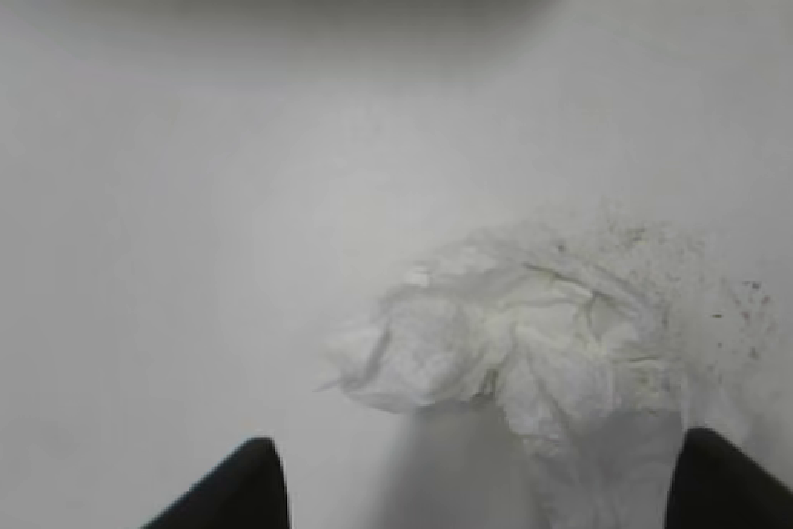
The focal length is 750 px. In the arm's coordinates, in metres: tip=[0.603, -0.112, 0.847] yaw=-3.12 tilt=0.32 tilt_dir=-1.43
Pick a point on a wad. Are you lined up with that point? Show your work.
Wad: pixel (530, 339)
Where the gripper would land: (486, 409)
Offset right in the image ≈ 0.010 m
Offset up in the image ≈ 0.020 m
Image right, in the arm's axes = (cos(yaw), sin(yaw)) = (cos(-3.12), sin(-3.12)) = (-1.000, -0.022)
Image up, in the arm's axes = (-sin(yaw), cos(yaw)) = (0.022, -1.000)
Move = offset right × image right + offset up × image up = 0.010 × (-1.000, -0.022) + 0.020 × (0.022, -1.000) = (-0.010, -0.020) m
Goal = tip + move = (0.603, -0.112) + (-0.010, -0.020) = (0.593, -0.132) m
Distance to move = √((-0.010)² + (-0.020)²) = 0.022 m
Lined up (within 0.02 m)? 0.022 ≥ 0.02, so no
